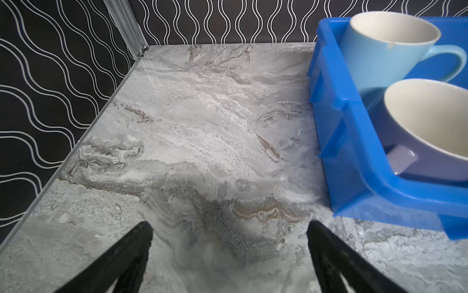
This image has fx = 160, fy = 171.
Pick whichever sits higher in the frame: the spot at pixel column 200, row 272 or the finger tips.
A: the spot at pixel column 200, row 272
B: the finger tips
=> B: the finger tips
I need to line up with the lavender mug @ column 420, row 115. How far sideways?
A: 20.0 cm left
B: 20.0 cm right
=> B: 20.0 cm right
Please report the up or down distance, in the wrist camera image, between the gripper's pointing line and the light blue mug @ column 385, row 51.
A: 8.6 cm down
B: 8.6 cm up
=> B: 8.6 cm up
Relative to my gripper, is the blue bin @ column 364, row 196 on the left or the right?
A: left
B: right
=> B: right
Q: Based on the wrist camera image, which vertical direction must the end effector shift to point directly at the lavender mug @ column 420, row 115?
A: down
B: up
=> B: up
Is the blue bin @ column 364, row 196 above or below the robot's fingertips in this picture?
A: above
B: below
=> A: above
